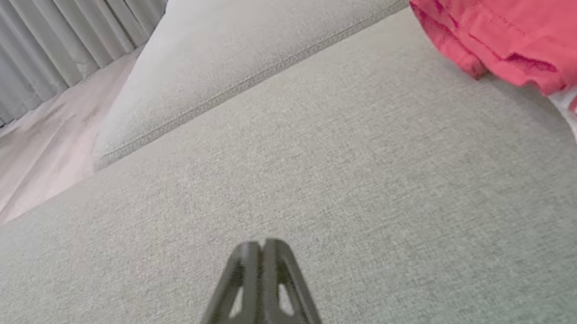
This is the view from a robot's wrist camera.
Operator: quick q: pixel 46,255 farther from cam than pixel 202,108?
Robot: no
Operator: quick q: pixel 305,111 farther from cam than pixel 559,184?
Robot: yes
Operator: quick q: pixel 521,190 farther from cam than pixel 288,132?
Robot: no
Operator: What's the range from the camera to pixel 274,93 (m)? Use a full sentence.
Robot: The photo places pixel 274,93 at a depth of 0.412 m.
